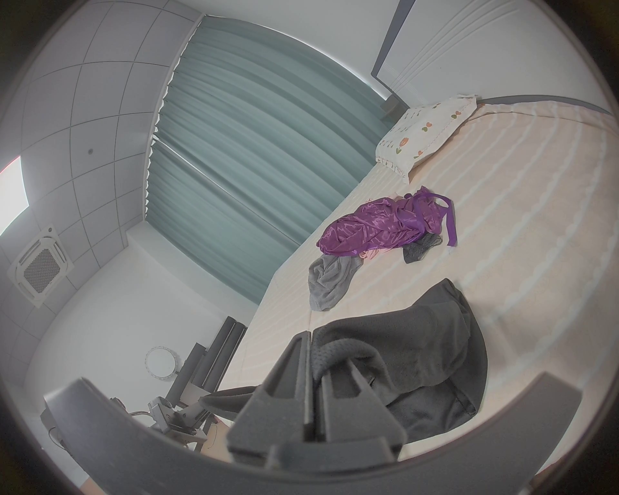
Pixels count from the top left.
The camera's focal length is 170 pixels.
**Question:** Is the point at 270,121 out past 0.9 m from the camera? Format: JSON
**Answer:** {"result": true}

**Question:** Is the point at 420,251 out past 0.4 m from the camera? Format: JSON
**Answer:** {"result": false}

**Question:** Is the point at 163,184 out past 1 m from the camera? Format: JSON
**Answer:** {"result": true}

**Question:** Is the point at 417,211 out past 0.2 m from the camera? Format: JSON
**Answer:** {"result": true}

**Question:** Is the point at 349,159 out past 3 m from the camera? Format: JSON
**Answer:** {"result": false}

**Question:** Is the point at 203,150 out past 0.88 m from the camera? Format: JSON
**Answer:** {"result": true}

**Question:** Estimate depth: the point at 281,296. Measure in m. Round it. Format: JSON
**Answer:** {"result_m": 1.1}

